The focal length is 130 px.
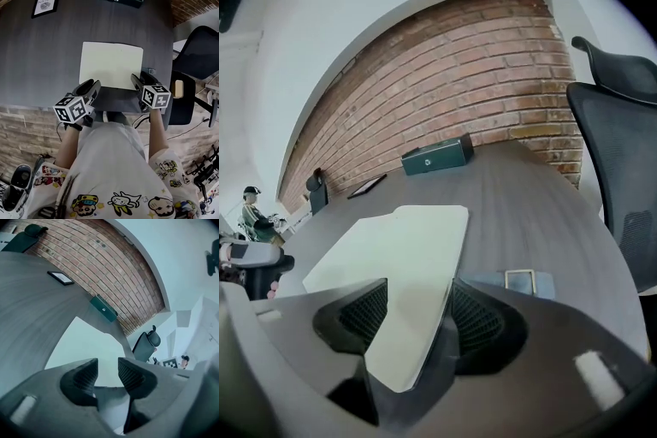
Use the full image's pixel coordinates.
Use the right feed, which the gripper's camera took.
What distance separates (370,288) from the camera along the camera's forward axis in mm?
73

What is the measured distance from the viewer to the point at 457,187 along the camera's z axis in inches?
11.08

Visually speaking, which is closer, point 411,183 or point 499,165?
point 499,165

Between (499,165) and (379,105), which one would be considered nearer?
(499,165)

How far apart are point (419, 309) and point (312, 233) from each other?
584 mm

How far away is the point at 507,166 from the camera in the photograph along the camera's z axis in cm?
29.1

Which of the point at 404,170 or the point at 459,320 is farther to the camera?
the point at 404,170

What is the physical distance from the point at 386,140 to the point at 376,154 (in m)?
0.12

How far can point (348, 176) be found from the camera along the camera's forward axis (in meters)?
0.86

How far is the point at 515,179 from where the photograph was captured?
0.24 meters

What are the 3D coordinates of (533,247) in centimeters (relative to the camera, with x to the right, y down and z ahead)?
(10.1, 3.0, 12.3)

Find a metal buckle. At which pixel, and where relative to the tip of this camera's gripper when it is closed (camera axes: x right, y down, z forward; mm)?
(523, 280), offset (99, 1, -7)

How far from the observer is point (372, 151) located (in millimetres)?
676

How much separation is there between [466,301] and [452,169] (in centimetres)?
37.2

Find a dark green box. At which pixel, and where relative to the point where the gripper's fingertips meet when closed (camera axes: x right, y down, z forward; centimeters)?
[438,157], offset (2.8, -25.0, 29.3)

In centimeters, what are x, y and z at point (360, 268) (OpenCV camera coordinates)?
(-11.4, 7.6, 16.6)

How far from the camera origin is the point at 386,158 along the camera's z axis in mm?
693

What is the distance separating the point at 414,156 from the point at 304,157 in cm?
142.7

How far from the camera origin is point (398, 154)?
660 millimetres
